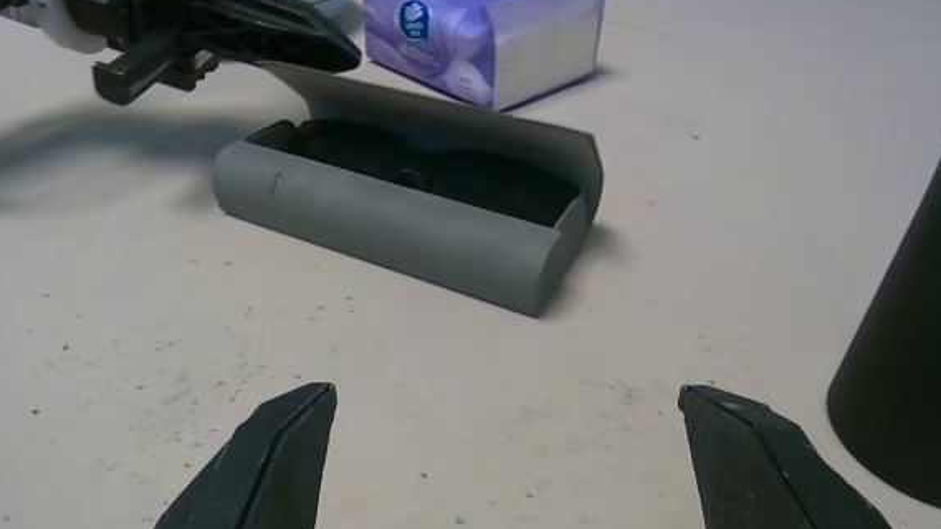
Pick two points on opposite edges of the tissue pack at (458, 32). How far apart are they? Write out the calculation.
True size ≈ 14.5 cm
Edges: (366, 32), (599, 32)
Apparent size = 599 - 366 = 233 px
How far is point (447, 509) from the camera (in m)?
0.176
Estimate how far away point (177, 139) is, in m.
0.334
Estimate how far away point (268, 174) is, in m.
0.264
